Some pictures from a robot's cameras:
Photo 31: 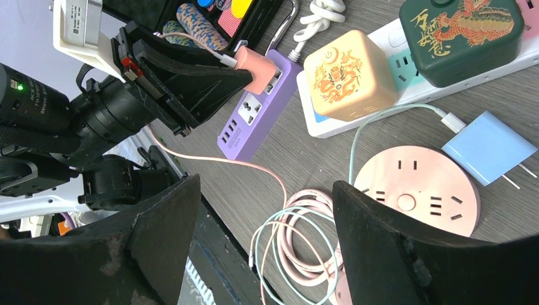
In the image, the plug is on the right.
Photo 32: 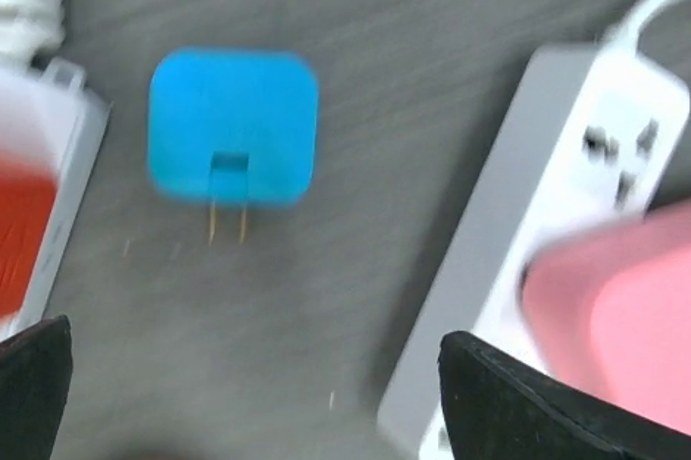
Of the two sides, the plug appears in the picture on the left.
